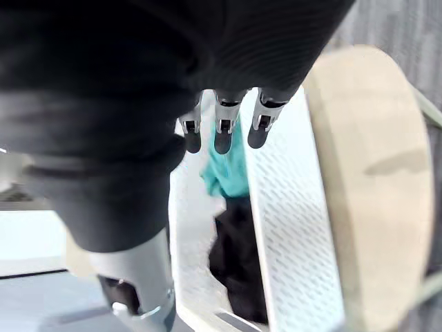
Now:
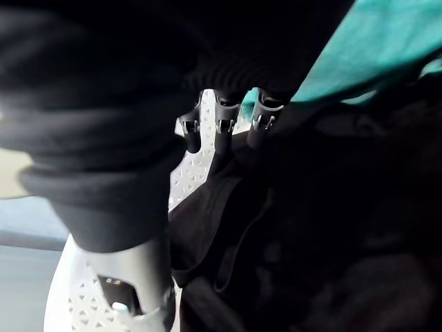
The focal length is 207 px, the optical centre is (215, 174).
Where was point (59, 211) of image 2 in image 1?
on the gripper
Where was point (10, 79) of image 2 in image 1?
on the gripper
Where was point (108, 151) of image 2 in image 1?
on the gripper
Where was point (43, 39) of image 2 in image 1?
on the gripper
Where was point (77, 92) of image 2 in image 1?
on the gripper
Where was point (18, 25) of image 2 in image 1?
on the gripper
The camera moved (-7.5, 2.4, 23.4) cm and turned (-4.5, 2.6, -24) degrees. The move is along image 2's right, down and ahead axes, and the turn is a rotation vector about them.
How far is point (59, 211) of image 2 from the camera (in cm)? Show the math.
In image 1: it moves with the camera, so can't triangulate
Estimated depth ≈ 5.7 cm
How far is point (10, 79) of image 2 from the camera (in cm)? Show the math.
In image 1: it moves with the camera, so can't triangulate
Estimated depth ≈ 3.8 cm
